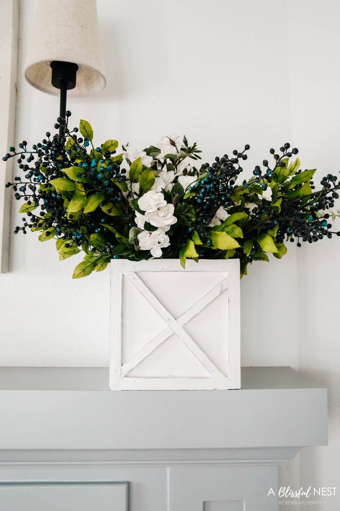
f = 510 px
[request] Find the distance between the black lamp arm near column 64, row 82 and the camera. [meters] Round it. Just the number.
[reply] 0.96
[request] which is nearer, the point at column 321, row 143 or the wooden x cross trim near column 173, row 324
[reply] wooden x cross trim near column 173, row 324
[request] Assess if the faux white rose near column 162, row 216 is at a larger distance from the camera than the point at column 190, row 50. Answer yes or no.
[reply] no
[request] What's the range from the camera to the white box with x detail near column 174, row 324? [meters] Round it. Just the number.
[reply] 0.79
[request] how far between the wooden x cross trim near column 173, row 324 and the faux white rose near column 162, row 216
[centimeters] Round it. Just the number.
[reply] 17
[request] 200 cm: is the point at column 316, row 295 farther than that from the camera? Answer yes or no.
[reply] no
